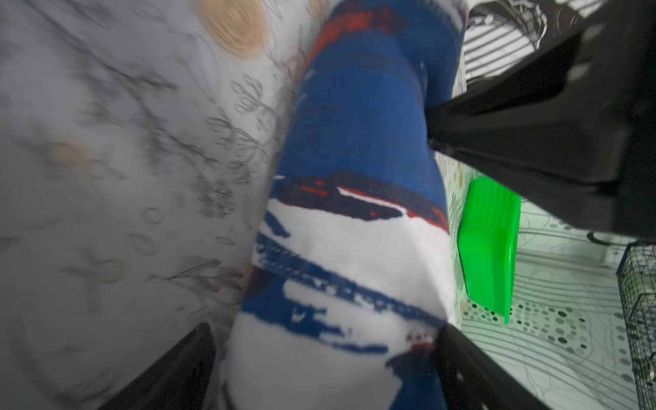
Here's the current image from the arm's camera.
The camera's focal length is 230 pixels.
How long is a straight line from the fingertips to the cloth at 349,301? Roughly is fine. ~0.03 m.
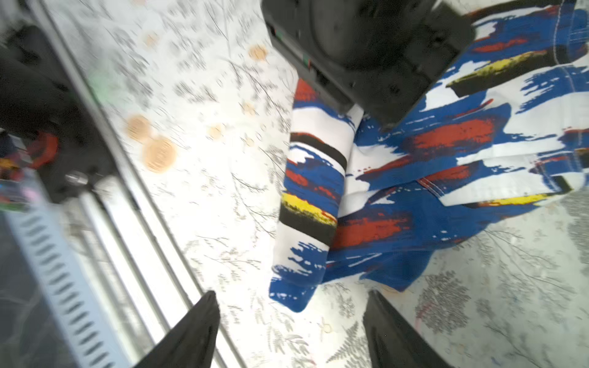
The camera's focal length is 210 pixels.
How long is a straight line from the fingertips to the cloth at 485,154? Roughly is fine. ~0.25 m.
